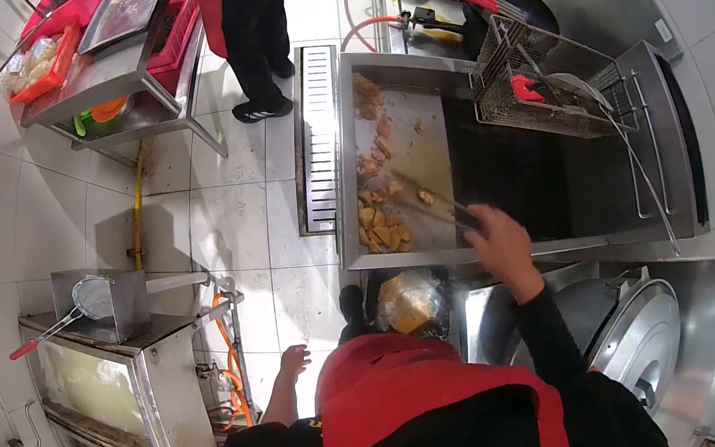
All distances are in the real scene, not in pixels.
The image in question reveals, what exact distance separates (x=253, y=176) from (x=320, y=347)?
863 millimetres

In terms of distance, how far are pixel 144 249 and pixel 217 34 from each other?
42.93 inches

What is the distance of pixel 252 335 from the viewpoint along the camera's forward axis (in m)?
1.28

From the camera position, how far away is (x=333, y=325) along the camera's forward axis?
4.319ft

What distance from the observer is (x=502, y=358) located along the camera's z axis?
0.75 meters

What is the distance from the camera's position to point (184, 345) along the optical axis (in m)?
0.67

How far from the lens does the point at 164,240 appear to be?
50.39 inches

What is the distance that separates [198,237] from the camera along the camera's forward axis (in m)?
1.31

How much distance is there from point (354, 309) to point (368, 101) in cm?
101.7

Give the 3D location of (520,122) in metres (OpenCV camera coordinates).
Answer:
(0.298, -0.182, 0.467)

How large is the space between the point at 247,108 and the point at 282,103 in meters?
0.17

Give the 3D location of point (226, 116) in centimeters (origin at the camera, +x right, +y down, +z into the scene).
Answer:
(-66.6, -54.1, 135.8)

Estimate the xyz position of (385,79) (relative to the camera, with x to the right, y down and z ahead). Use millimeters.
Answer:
(59, -298, 571)

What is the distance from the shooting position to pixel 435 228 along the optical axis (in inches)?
22.40

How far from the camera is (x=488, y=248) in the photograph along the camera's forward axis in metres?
0.40

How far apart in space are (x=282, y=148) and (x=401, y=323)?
3.135ft

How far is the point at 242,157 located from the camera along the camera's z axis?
1367 mm
